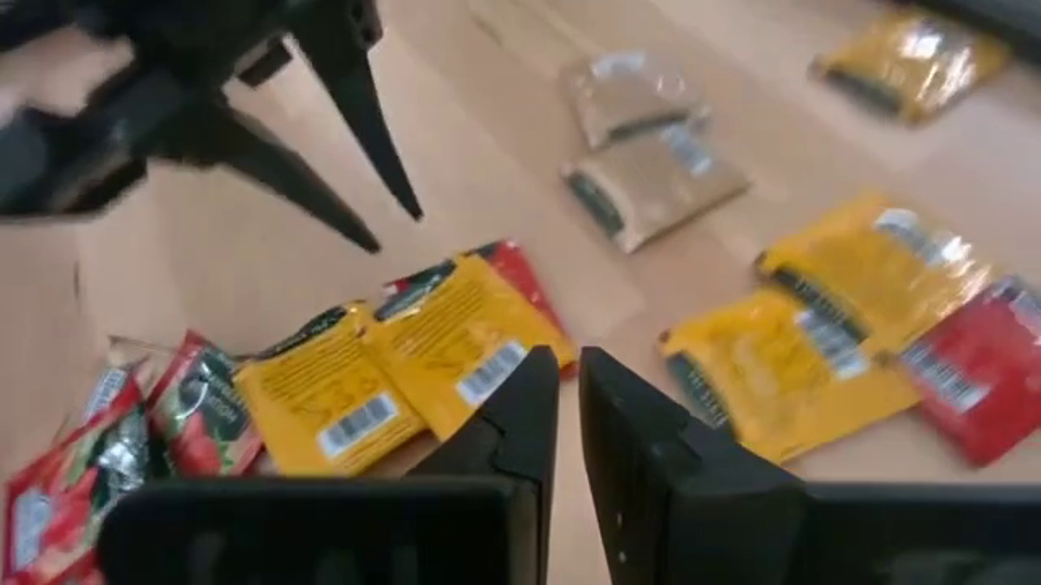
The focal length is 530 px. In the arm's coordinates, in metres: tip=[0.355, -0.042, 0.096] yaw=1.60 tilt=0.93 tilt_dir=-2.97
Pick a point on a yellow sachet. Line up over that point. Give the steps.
Yellow sachet: at (334, 416)
Spot straight below the gripper: (599, 489)
Error right in the image ≈ -0.103 m
Error up in the image ≈ 0.027 m
Image right, in the arm's axes = (cos(yaw), sin(yaw)) = (cos(1.60), sin(1.60)) = (-0.029, 1.000)
Image up, in the arm's axes = (-sin(yaw), cos(yaw)) = (-1.000, -0.029)
Move = error right × image right + error up × image up = -0.103 × (-0.029, 1.000) + 0.027 × (-1.000, -0.029) = (-0.024, -0.104) m
Goal = tip + move = (0.355, -0.042) + (-0.024, -0.104) = (0.331, -0.146) m
Distance to move = √((-0.024)² + (-0.104)²) = 0.107 m
Lined up already (within 0.02 m)? 0.107 ≥ 0.02, so no
